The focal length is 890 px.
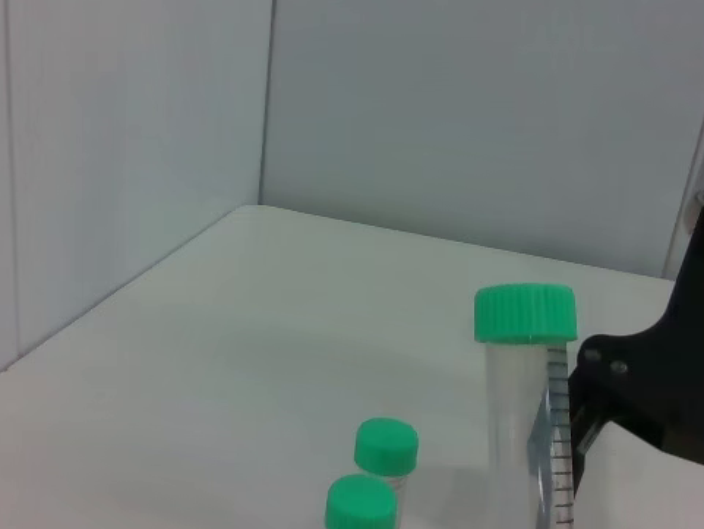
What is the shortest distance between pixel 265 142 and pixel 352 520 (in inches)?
25.34

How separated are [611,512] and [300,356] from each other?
216 millimetres

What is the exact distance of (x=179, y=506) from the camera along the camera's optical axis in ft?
1.41

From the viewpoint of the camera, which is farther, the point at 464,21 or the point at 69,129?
the point at 464,21

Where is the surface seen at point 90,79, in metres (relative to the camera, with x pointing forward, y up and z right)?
(0.551, 0.114, -0.162)

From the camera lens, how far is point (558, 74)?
2.537ft

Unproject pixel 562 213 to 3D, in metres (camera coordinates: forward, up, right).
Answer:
(0.814, 0.046, 0.189)

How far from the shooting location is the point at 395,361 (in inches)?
23.51

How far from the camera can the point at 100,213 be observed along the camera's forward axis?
598 millimetres

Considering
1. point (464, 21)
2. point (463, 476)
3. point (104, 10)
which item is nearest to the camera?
point (463, 476)

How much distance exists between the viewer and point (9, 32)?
0.47m

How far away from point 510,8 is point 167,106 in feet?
1.00

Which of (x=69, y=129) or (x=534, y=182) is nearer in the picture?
(x=69, y=129)

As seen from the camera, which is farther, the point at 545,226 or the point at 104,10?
the point at 545,226

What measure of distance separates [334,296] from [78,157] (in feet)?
0.73

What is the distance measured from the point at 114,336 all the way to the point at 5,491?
6.66 inches

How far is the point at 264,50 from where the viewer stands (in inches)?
32.19

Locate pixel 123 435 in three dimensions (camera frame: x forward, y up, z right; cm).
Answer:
(47.9, -9.3, -12.4)

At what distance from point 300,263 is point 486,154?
0.668 ft

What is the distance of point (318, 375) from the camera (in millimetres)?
567

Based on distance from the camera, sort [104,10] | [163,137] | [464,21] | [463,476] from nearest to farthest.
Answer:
1. [463,476]
2. [104,10]
3. [163,137]
4. [464,21]

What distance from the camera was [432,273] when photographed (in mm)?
756

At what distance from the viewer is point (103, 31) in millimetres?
554
